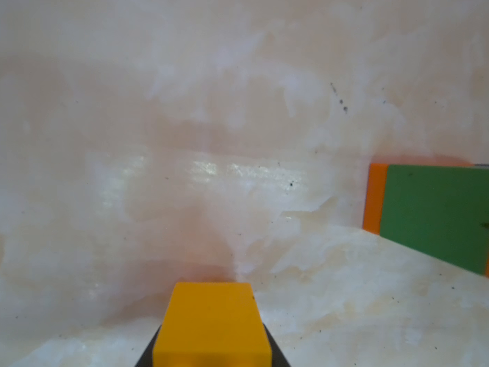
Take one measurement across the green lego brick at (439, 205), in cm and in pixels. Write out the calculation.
Actual span ≈ 3.1 cm
Edges: (429, 255), (448, 167)
Span in pixels = √((448 - 429)² + (255 - 167)²) = 90 px
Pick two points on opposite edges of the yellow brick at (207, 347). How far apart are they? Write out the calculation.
Actual span ≈ 3.3 cm
Edges: (153, 347), (270, 347)
Span in pixels = 270 - 153 = 117 px
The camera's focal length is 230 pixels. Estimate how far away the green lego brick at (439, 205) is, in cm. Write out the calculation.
Distance from the camera = focal length × actual span / span in pixels = 230 × 3.1 / 90 = 7.9 cm
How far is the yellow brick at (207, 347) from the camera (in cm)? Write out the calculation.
Distance from the camera = focal length × actual span / span in pixels = 230 × 3.3 / 117 = 6.5 cm
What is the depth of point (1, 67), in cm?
8.2
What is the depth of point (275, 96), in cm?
10.0
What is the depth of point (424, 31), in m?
0.107
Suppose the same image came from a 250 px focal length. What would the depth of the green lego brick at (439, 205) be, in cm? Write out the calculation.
Distance from the camera = focal length × actual span / span in pixels = 250 × 3.1 / 90 = 8.6 cm
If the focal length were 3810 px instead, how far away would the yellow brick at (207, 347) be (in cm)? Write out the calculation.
Distance from the camera = focal length × actual span / span in pixels = 3810 × 3.3 / 117 = 107.5 cm
